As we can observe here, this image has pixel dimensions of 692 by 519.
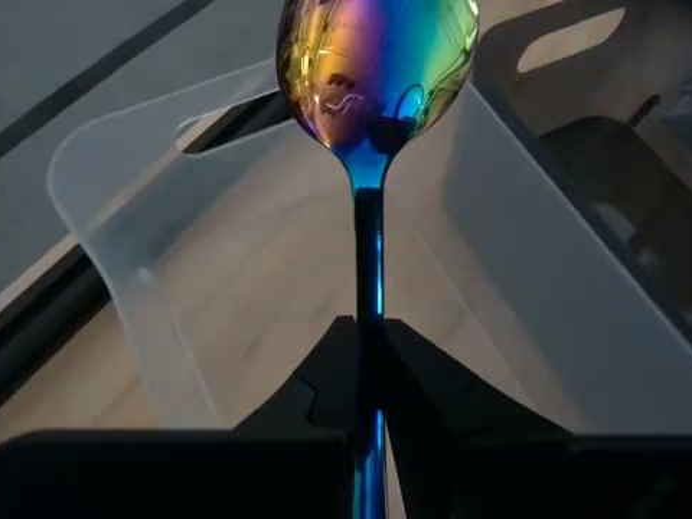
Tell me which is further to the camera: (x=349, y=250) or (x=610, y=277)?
(x=349, y=250)

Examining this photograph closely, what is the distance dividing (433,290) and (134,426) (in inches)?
5.34

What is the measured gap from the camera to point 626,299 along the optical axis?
0.135 m

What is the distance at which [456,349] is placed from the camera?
0.198m

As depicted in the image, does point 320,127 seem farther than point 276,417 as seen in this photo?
Yes

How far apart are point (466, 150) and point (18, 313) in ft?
0.608

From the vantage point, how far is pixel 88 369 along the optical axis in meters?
0.188

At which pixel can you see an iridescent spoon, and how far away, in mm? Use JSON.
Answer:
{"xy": [374, 87], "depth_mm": 87}

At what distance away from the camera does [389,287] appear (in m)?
0.208

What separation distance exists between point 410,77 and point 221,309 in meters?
0.141

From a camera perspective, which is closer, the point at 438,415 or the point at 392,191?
the point at 438,415

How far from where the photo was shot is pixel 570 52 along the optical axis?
8.22 inches

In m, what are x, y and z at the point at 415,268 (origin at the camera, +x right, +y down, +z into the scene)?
(0.032, 0.004, 0.212)

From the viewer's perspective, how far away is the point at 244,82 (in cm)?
17.5

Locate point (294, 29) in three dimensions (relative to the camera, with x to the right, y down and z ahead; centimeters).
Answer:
(-1.0, -4.5, 9.1)

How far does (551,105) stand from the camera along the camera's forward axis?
0.766 feet

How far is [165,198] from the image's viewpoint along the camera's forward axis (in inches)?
7.16

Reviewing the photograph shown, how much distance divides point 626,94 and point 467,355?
166 millimetres
